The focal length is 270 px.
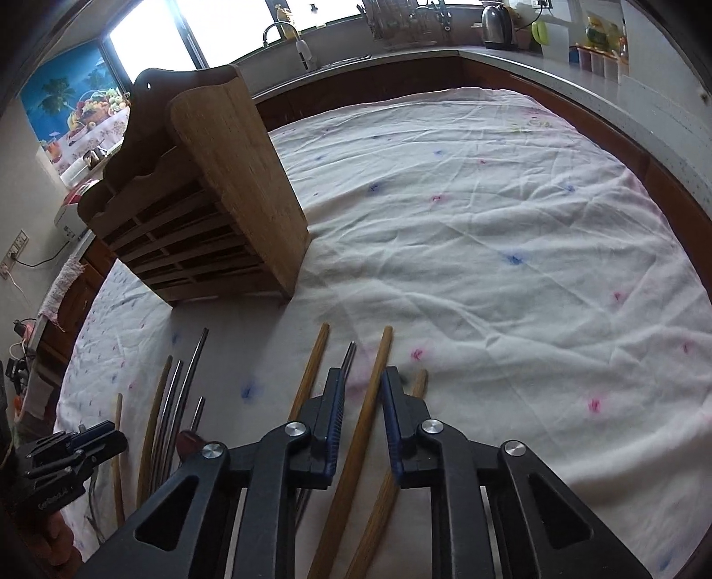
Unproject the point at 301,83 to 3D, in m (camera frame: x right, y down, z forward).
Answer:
(-0.237, -0.873, 0.801)

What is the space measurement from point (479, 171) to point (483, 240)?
0.087 m

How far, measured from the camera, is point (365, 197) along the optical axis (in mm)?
214

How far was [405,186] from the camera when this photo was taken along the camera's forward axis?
20.9 cm

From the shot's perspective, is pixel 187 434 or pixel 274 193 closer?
pixel 187 434

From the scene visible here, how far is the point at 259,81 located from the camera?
45.35 inches

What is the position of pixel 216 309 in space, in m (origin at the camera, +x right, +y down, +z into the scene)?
(-0.110, 0.003, 0.188)

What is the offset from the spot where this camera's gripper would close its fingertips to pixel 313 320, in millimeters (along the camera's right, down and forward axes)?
(-29, -28, 29)

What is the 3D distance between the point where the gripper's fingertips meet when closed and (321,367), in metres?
0.024

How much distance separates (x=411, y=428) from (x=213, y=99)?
0.165 metres

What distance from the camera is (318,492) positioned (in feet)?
0.336

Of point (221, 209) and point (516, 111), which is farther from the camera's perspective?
point (516, 111)

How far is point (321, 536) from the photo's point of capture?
0.088 metres

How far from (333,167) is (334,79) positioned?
2.964 feet

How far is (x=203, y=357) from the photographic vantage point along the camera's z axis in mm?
166

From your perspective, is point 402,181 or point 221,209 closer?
point 221,209

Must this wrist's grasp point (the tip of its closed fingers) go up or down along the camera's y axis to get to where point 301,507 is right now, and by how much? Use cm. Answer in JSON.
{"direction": "down", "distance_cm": 5.7}

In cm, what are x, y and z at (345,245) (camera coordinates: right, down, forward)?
(-1.1, -4.1, 18.6)

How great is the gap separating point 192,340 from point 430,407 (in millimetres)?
173

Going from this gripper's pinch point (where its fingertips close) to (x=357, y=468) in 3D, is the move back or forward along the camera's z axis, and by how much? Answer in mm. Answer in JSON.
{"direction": "back", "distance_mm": 24}

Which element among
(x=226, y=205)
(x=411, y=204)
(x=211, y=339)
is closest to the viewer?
(x=226, y=205)

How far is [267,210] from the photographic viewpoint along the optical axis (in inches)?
5.85

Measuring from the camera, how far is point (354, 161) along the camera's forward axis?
0.259 m

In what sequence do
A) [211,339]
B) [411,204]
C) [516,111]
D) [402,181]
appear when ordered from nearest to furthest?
[211,339], [411,204], [402,181], [516,111]

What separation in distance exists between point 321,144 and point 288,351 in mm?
290

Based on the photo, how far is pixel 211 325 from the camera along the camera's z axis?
7.11 inches
